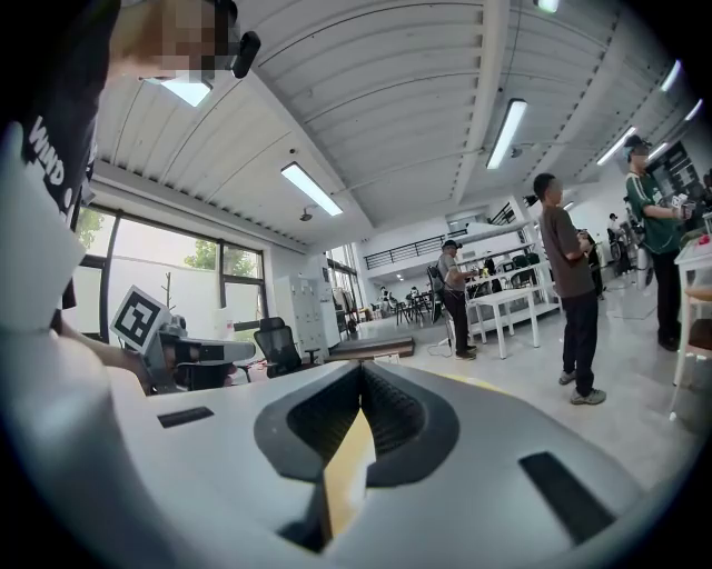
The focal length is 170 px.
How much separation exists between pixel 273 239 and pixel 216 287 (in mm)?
1455

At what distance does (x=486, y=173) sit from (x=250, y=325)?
17.276 ft

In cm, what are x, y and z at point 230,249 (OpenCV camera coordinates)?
(-240.2, -53.7, 259.7)

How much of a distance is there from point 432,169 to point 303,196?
2141 millimetres

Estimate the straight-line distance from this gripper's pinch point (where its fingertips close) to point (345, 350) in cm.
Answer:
371.7

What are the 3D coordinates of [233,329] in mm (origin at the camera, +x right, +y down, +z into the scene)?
(-1684, 669, 1829)

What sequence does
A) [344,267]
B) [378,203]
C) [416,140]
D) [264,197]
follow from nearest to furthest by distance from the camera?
[416,140]
[264,197]
[378,203]
[344,267]

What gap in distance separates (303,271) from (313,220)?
1401 mm

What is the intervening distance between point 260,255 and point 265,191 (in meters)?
1.556

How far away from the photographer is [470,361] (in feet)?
6.093

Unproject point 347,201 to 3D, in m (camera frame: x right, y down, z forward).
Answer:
(-0.249, -1.394, 2.859)

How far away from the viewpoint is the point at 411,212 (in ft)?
11.753

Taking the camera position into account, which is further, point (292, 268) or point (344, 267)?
point (344, 267)

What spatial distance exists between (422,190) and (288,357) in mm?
3552

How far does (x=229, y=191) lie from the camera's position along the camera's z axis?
1.856 metres

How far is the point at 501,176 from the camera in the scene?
8.142 ft

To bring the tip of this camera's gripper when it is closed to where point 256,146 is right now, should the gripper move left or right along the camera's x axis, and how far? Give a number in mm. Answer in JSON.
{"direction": "left", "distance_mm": 1143}

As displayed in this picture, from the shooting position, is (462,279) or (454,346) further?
(454,346)

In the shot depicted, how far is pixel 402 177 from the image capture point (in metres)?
2.455

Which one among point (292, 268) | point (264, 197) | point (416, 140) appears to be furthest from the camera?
point (292, 268)

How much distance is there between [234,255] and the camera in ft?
8.695

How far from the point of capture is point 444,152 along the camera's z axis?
6.461ft

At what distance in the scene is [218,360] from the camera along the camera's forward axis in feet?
0.526

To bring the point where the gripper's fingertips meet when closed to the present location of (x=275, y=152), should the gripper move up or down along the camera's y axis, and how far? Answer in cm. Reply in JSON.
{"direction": "up", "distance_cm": 151.2}

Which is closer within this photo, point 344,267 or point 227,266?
point 227,266

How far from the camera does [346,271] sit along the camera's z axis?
5.115 meters

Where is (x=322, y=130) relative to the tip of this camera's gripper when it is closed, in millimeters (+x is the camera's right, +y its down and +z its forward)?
(-418, -1652, 1321)
